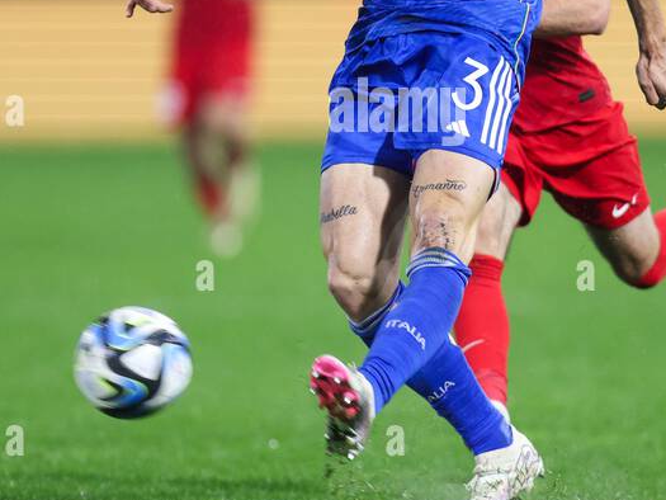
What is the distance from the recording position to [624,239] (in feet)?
42.6

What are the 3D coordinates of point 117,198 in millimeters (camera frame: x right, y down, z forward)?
(-1707, -407, 32716)

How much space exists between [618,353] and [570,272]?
21.5 ft

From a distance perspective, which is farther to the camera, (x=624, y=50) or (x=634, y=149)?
(x=624, y=50)

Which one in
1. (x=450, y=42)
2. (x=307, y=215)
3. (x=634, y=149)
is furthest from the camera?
(x=307, y=215)

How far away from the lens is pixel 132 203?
3193 cm

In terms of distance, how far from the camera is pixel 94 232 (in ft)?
90.7

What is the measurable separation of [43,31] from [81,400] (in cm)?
2990

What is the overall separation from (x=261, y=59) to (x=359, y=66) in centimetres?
3439

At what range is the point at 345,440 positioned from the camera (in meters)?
9.31

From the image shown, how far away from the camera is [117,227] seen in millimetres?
28357

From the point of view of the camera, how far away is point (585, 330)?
19.4 meters

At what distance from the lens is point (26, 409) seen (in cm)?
1524

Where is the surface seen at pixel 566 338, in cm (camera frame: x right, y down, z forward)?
(107, 40, 1887)

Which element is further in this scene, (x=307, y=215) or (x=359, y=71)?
(x=307, y=215)

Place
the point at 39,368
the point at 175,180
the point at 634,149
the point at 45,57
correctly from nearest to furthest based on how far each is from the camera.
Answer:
the point at 634,149 → the point at 39,368 → the point at 175,180 → the point at 45,57

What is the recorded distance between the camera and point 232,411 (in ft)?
50.0

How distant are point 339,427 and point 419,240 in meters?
1.30

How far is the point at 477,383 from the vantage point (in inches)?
423

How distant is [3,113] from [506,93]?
3486 centimetres

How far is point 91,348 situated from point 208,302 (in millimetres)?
11114

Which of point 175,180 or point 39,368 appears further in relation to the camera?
point 175,180

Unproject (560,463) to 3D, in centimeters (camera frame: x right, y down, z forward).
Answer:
(69, 65, 1261)
